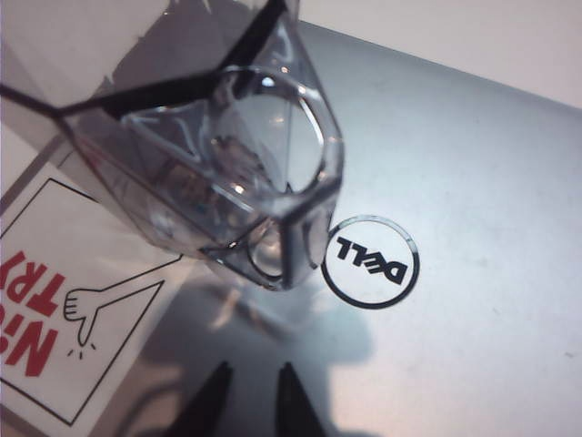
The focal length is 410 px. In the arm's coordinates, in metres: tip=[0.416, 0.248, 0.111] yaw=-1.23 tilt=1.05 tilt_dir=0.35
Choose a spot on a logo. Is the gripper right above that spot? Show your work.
Logo: at (370, 261)
Going straight down, the gripper lands at: (273, 401)
Error right in the picture ≈ 0.038 m
Error up in the picture ≈ 0.053 m
Picture right, in the arm's axes = (cos(yaw), sin(yaw)) = (cos(-1.23), sin(-1.23)) = (0.334, -0.942)
Picture up, in the arm's axes = (-sin(yaw), cos(yaw)) = (0.942, 0.334)
Move = error right × picture right + error up × picture up = 0.038 × (0.334, -0.942) + 0.053 × (0.942, 0.334) = (0.063, -0.018) m
Goal = tip + move = (0.416, 0.248) + (0.063, -0.018) = (0.479, 0.230) m
Distance to move = √(0.063² + (-0.018)²) = 0.066 m
Lined up (within 0.02 m)? 0.066 ≥ 0.02, so no
